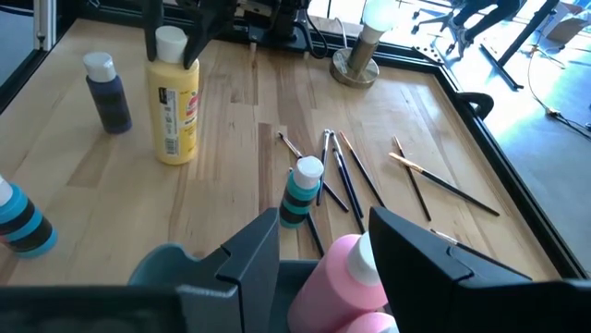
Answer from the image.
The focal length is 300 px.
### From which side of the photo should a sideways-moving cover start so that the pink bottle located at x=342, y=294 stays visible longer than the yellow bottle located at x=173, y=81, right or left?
left

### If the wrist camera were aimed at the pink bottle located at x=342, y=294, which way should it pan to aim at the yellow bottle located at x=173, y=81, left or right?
left

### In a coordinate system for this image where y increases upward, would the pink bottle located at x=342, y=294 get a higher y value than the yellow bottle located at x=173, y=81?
no

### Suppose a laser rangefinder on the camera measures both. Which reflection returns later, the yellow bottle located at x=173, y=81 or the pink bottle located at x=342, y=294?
the yellow bottle

